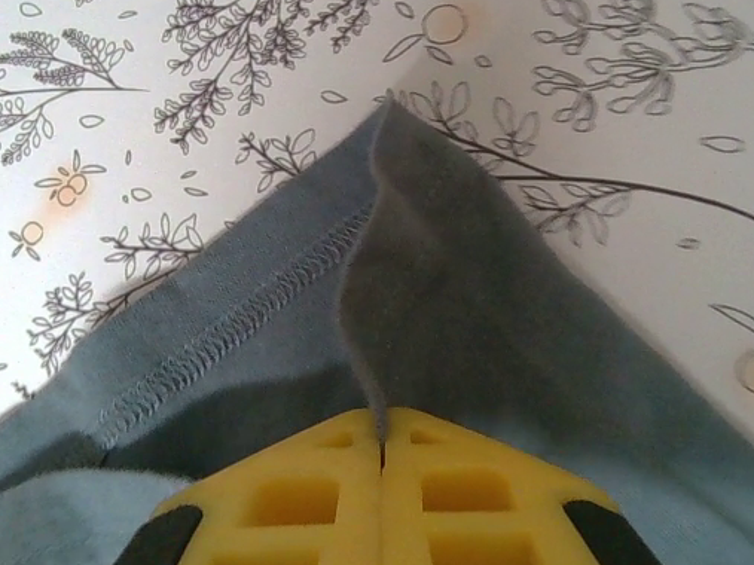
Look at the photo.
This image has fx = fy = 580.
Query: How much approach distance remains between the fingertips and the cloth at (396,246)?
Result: 2.8 centimetres
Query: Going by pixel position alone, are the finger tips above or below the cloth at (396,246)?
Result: below
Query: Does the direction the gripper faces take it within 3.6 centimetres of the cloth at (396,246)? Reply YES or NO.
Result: YES
